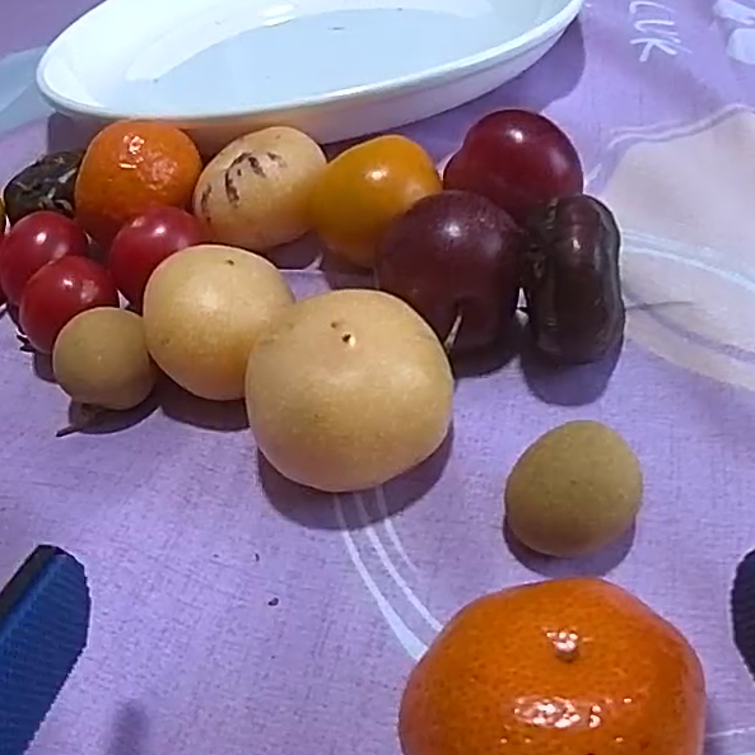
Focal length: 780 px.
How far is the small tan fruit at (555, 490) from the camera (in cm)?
15.7
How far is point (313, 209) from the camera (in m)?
0.226
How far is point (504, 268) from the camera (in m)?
0.186
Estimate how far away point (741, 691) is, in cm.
12.9
